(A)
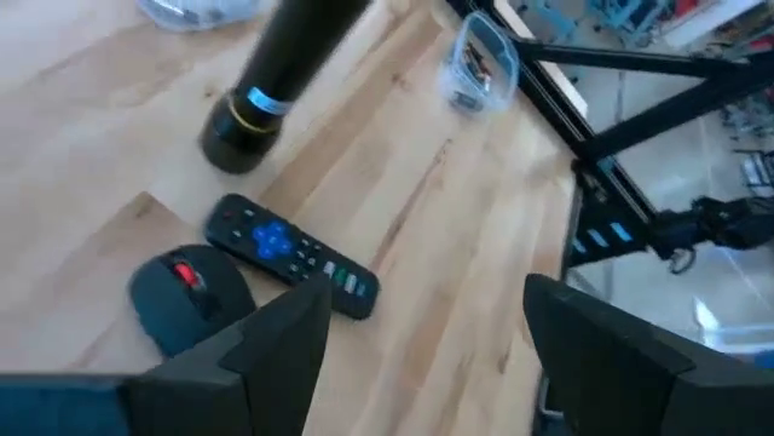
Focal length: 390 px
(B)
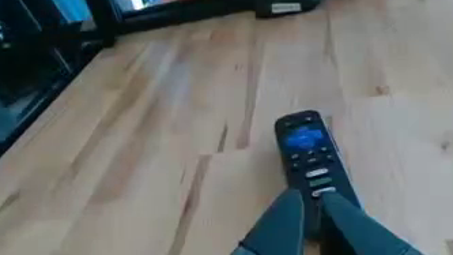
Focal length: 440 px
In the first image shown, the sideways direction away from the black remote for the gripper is right.
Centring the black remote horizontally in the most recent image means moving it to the left.
